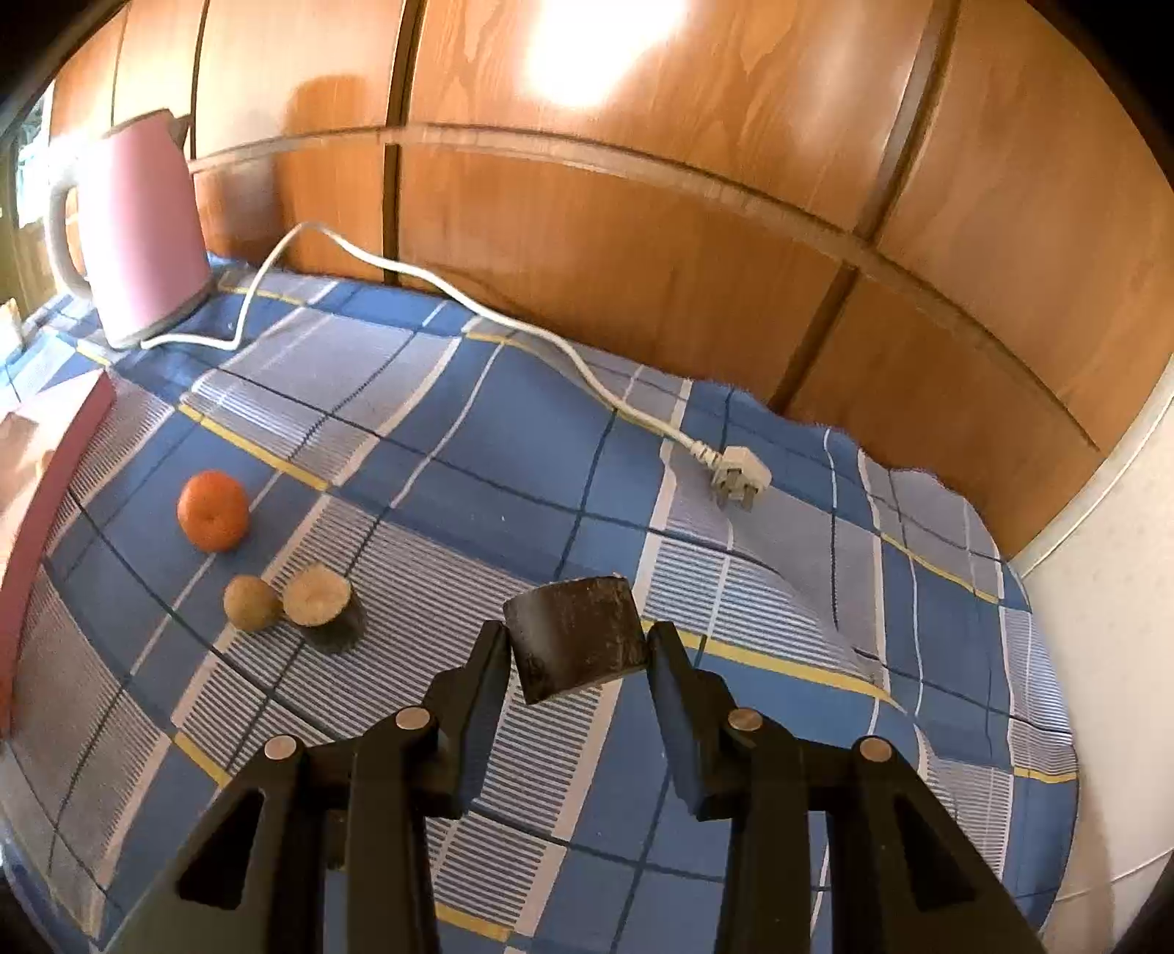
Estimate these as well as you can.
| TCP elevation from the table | 6.8 centimeters |
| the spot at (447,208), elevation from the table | 8.2 centimeters |
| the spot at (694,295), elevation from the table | 6.3 centimeters |
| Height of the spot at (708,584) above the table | 1.7 centimeters |
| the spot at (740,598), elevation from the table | 2.1 centimeters |
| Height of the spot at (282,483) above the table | 0.0 centimeters |
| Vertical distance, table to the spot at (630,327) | 1.7 centimeters |
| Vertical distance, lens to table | 19.0 centimeters |
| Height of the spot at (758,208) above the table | 15.0 centimeters |
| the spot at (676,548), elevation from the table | 1.9 centimeters |
